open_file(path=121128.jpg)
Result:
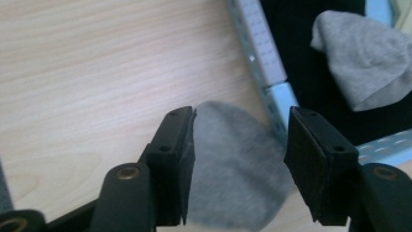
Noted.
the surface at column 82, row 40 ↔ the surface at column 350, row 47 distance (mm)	214
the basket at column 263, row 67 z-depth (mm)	148
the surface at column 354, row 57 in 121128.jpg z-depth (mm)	202
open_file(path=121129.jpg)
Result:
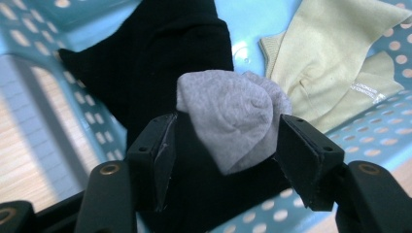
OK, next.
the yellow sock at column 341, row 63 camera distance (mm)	198
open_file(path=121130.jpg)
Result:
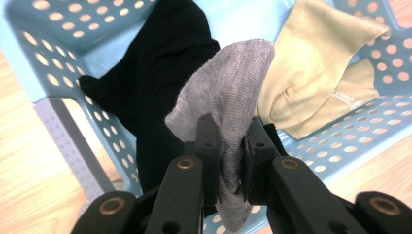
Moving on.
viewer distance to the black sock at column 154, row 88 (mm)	198
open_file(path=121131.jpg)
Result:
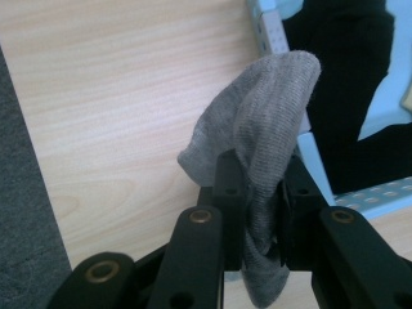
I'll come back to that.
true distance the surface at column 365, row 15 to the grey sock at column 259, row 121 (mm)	214
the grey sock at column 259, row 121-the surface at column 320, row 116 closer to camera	grey sock at column 259, row 121
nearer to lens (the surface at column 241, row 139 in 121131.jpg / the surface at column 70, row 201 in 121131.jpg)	surface at column 241, row 139 in 121131.jpg
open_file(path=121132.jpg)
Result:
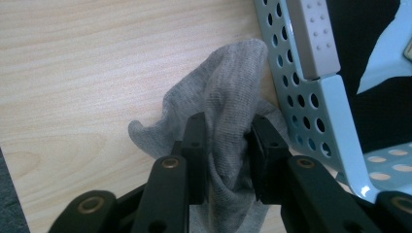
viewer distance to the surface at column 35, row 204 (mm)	156
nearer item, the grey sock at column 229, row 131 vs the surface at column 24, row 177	grey sock at column 229, row 131
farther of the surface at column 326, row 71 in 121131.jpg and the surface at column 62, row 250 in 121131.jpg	surface at column 62, row 250 in 121131.jpg
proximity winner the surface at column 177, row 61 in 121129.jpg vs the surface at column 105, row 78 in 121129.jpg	surface at column 105, row 78 in 121129.jpg
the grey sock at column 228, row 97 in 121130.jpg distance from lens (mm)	93
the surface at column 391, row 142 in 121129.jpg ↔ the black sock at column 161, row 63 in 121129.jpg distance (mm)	172
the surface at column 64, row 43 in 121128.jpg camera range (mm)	221
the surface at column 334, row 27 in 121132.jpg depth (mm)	166
